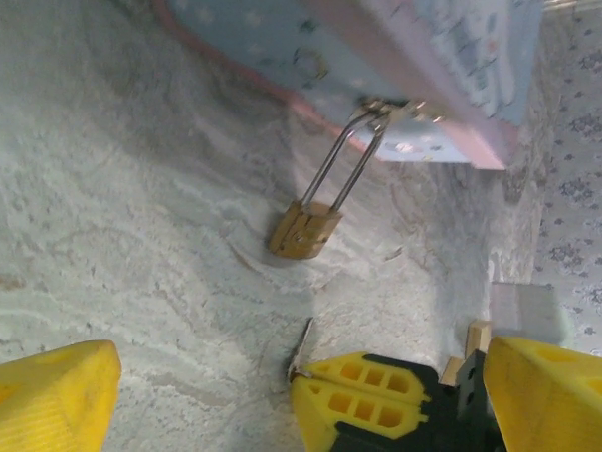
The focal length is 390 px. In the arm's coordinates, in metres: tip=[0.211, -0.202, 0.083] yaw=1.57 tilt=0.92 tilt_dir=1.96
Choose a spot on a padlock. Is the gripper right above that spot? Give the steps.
Padlock: at (307, 223)
Going straight down, the gripper lands at: (139, 290)
Error right in the picture: about 0.070 m
Error up in the picture: about 0.017 m
Picture right, in the arm's axes = (cos(yaw), sin(yaw)) = (cos(1.57), sin(1.57)) = (0.001, 1.000)
Picture up, in the arm's axes = (-sin(yaw), cos(yaw)) = (-1.000, 0.001)
Move = error right * picture right + error up * picture up = 0.070 * (0.001, 1.000) + 0.017 * (-1.000, 0.001) = (-0.017, 0.070) m
Target = tip + move = (0.211, -0.202) + (-0.017, 0.070) = (0.194, -0.132) m
Length of the move = sqrt((-0.017)^2 + 0.070^2) = 0.072 m
Lined up (within 0.02 m)? 0.072 >= 0.02, so no
